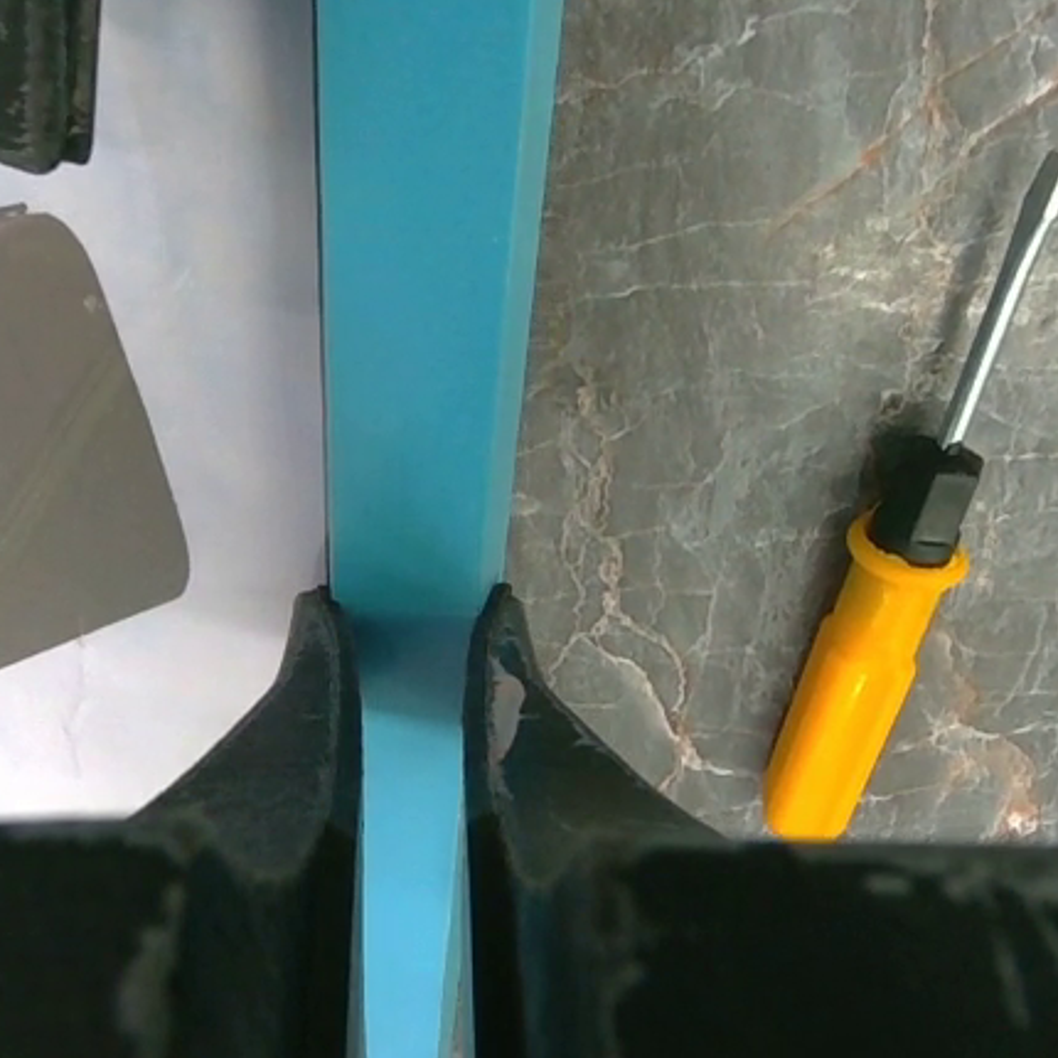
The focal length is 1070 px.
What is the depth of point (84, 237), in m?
0.169
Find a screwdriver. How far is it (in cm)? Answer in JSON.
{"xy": [906, 572], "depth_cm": 16.9}
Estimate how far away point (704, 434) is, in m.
0.183
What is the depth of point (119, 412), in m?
0.184
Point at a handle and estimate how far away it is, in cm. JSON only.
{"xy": [864, 653], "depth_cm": 18.0}
